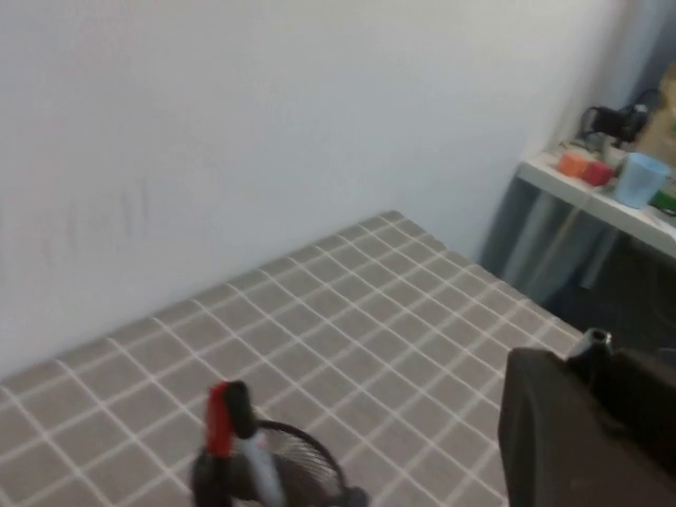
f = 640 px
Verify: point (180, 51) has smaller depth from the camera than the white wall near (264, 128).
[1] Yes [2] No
[1]

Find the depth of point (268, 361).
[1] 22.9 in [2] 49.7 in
[1]

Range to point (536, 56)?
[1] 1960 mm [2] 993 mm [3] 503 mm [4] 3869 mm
[2]

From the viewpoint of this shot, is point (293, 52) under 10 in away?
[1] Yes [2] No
[2]

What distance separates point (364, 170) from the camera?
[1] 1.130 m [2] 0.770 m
[2]

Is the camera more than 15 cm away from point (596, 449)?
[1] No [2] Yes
[1]

